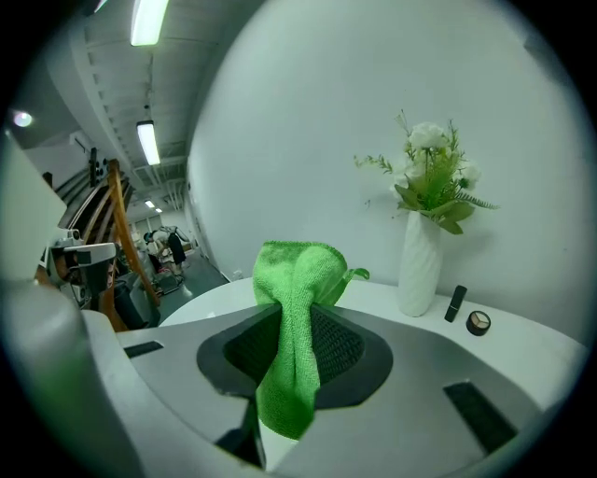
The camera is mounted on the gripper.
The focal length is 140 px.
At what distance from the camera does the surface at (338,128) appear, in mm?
311 millimeters
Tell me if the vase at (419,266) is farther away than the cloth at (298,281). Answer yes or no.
yes
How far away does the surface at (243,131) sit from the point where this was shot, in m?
0.592 meters
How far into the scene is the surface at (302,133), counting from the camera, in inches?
15.3 inches
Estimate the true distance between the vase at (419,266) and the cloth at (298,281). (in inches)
9.2 inches
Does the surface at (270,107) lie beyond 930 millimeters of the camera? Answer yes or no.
no
